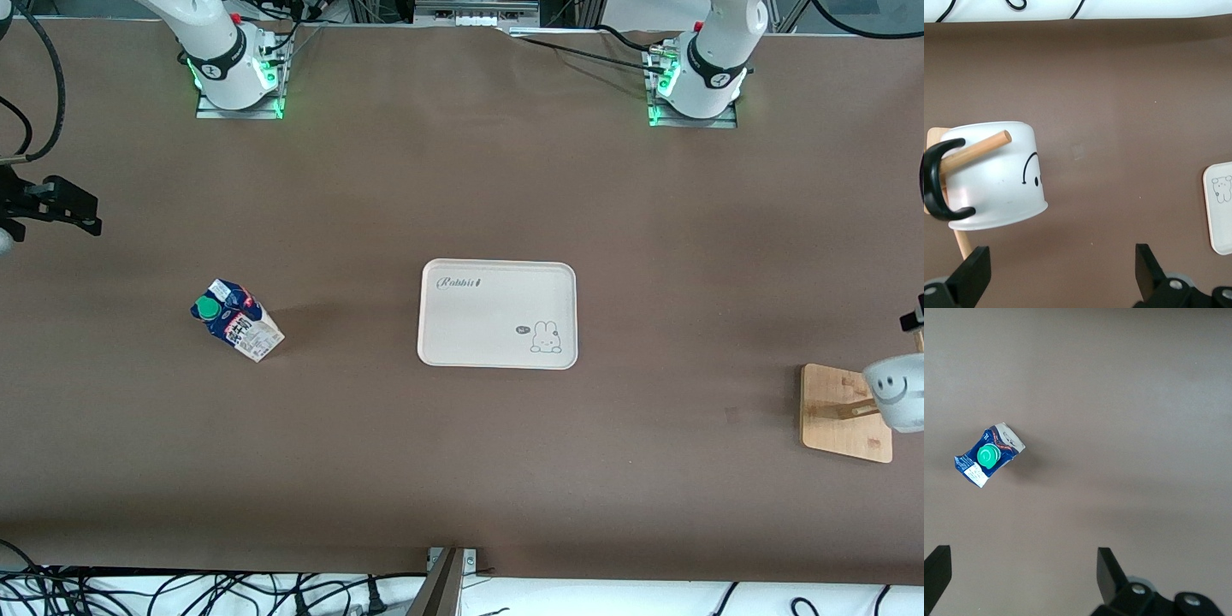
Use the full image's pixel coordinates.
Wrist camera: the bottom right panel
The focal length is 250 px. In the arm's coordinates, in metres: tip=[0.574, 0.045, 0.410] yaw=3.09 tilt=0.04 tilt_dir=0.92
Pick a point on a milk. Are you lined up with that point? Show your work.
Milk: pixel (989, 457)
Going straight down, the gripper lands at: (1040, 462)
Offset right in the image ≈ -0.071 m
Offset up in the image ≈ 0.037 m
Image right, in the arm's axes = (cos(yaw), sin(yaw)) = (cos(3.09), sin(3.09)) = (-0.999, 0.052)
Image up, in the arm's axes = (-sin(yaw), cos(yaw)) = (-0.052, -0.999)
Move = offset right · image right + offset up · image up = -0.071 · (-0.999, 0.052) + 0.037 · (-0.052, -0.999) = (0.069, -0.041) m
Target = tip + move = (0.574, 0.045) + (0.069, -0.041) = (0.643, 0.004) m
Distance to move = √(0.069² + (-0.041)²) = 0.080 m
Lined up (within 0.02 m)? 0.080 ≥ 0.02, so no
